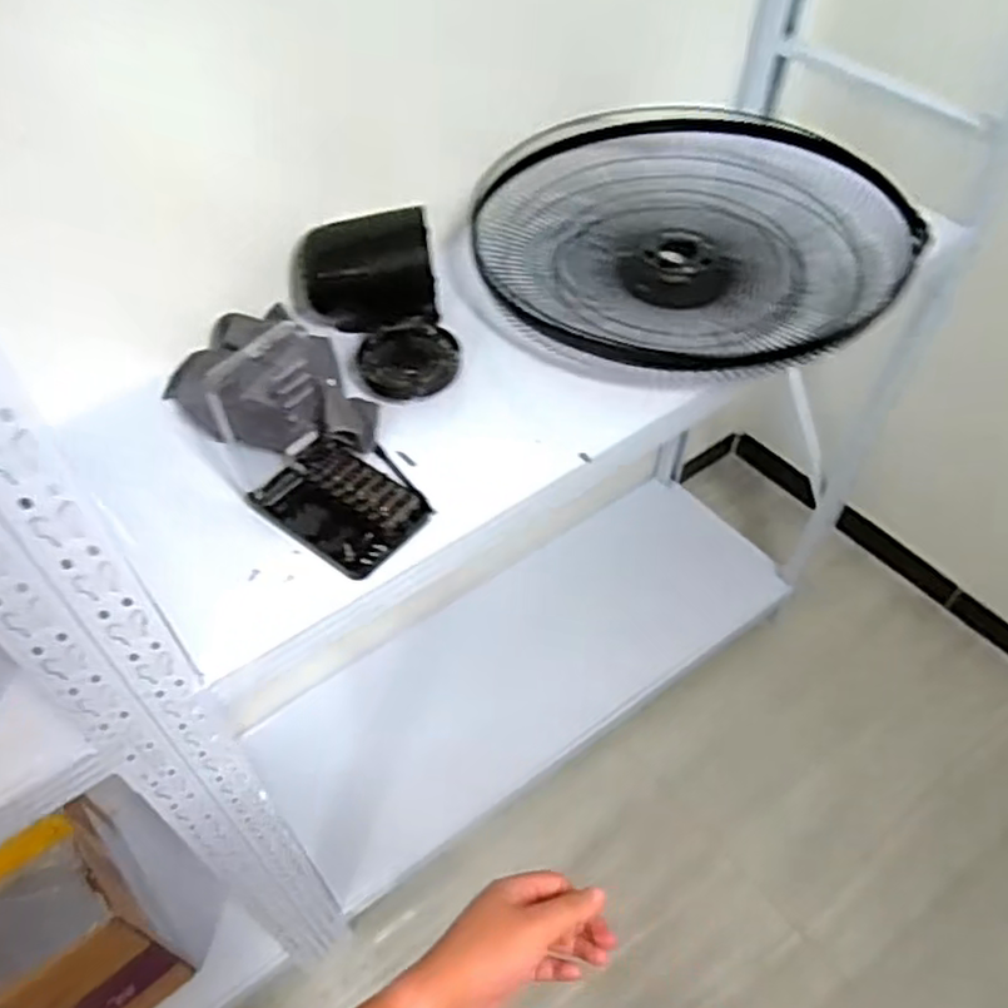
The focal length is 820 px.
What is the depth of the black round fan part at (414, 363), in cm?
91.5
